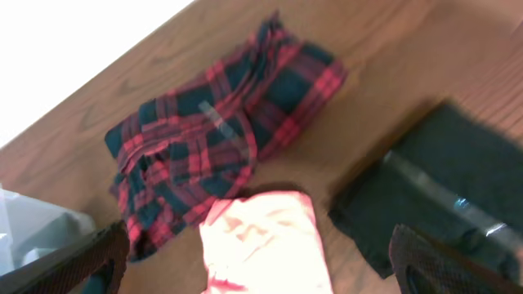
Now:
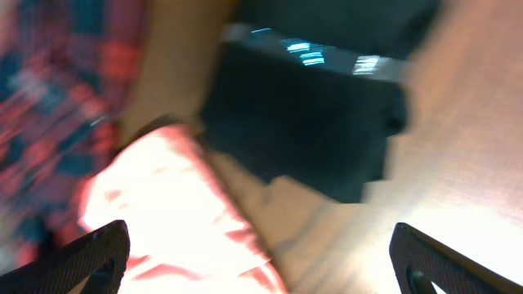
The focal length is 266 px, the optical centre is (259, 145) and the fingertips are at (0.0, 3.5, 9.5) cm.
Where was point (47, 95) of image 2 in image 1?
[227, 128]
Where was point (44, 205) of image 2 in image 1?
[173, 202]
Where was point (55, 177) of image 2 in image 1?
[197, 187]
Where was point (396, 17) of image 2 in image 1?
out of view
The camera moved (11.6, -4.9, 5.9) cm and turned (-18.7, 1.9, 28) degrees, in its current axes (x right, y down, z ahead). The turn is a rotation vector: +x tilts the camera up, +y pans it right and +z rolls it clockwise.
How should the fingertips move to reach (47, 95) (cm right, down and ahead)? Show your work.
Match in image 1: (227, 128)
Lens distortion: small
Corrected for the turn = (227, 128) rotated by (18.7, -1.9, -28) degrees = (189, 60)
Shift in x = 189 − 47 = 142 px
Pixels from centre = 189 − 259 = -70 px
Depth = (focal length × move right − pixels from centre × move ahead) / shift = (266 × 11.6 − (-70) × 5.9) / 142 = (3085.6 − (-413)) / 142 = 3498.6 / 142 = 24.6 cm
Right of the camera ≈ -19.8 cm
Down from the camera ≈ -4.7 cm
From the fingertips = (right, down, depth) − fingertips = (-19.8, -4.7, 24.6) − (0.0, 3.5, 9.5) = (-19.8, -8.2, 15.1) cm
Between the fingers? no
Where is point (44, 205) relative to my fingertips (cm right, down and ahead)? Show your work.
Match in image 1: (173, 202)
Lens distortion: small
Corrected for the turn = (173, 202) rotated by (18.7, -1.9, -28) degrees = (182, 153)
Shift in x = 182 − 44 = 138 px
Pixels from centre = 182 − 259 = -77 px
Depth = (focal length × move right − pixels from centre × move ahead) / shift = (266 × 11.6 − (-77) × 5.9) / 138 = (3085.6 − (-454.3)) / 138 = 3539.9 / 138 = 25.7 cm
Right of the camera ≈ -21.0 cm
Down from the camera ≈ 5.8 cm
From the fingertips = (right, down, depth) − fingertips = (-21.0, 5.8, 25.7) − (0.0, 3.5, 9.5) = (-21.0, 2.3, 16.2) cm
Between the fingers? no
